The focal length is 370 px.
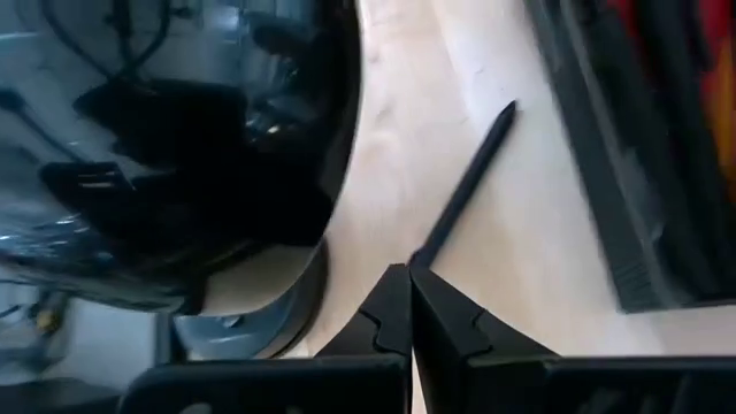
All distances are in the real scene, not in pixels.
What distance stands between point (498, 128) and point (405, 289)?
0.523 feet

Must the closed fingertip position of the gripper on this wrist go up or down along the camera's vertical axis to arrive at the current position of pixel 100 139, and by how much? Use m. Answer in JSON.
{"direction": "up", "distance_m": 0.035}

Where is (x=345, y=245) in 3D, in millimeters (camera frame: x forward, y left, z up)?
(248, 17, -23)

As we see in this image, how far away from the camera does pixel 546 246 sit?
0.632ft

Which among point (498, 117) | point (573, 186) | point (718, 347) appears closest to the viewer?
point (718, 347)

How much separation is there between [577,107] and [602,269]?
8.7 cm

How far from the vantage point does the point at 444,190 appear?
22.7 centimetres

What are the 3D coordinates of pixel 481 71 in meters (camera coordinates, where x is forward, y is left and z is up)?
(0.236, -0.070, 0.089)

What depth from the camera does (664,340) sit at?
0.530ft

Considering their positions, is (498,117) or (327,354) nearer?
(327,354)

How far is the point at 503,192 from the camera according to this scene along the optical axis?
0.690 feet

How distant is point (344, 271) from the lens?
244 millimetres

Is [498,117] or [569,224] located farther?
[498,117]

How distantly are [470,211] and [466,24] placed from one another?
0.13 m

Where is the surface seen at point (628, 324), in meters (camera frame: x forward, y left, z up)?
(0.169, -0.118, -0.052)

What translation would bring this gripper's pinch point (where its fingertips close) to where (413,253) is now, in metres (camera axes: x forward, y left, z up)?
(0.115, -0.015, -0.006)

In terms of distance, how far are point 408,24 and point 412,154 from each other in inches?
4.10

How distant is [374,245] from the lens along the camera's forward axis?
239 millimetres

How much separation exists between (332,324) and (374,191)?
90mm

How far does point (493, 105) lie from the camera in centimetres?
22.6

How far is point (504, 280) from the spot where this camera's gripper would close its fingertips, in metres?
0.11

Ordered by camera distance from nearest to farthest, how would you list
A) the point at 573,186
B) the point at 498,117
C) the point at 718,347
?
the point at 718,347
the point at 573,186
the point at 498,117

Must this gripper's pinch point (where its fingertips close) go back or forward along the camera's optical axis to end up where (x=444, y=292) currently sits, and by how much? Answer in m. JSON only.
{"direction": "back", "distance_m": 0.025}

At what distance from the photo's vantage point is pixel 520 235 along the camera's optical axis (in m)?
0.20

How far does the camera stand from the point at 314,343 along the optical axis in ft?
0.79

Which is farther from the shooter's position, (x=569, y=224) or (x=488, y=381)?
(x=569, y=224)

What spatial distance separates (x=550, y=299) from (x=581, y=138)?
8.6 centimetres
